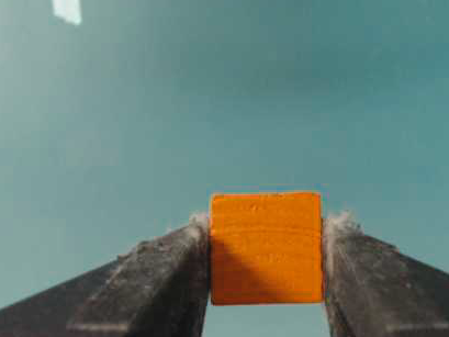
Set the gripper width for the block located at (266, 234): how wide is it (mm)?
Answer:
21 mm
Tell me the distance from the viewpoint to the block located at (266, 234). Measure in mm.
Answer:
137 mm
